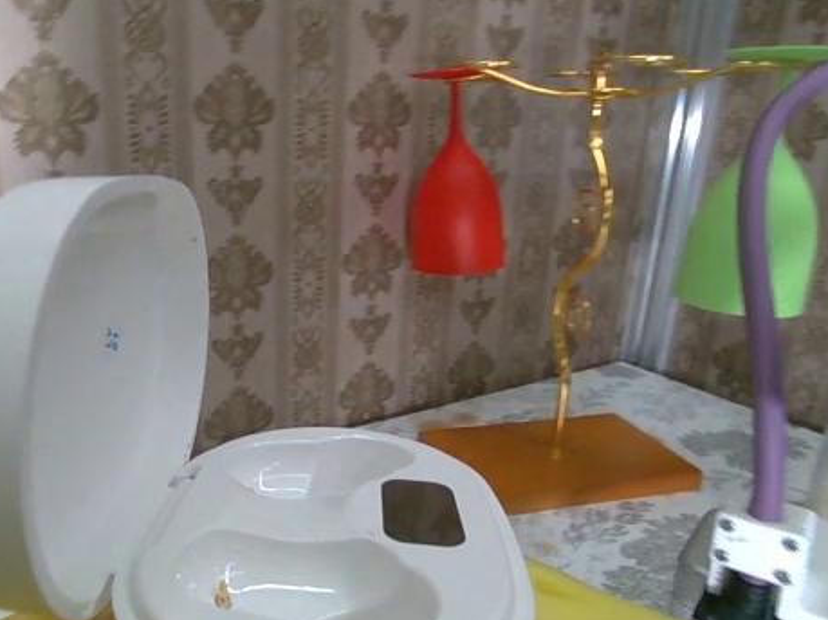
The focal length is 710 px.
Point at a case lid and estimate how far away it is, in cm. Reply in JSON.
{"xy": [69, 350], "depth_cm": 7.0}
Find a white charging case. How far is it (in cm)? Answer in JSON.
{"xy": [318, 592], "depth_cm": 6.1}
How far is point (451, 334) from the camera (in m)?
0.750
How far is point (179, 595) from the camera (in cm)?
5.8
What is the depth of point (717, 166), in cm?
81.3
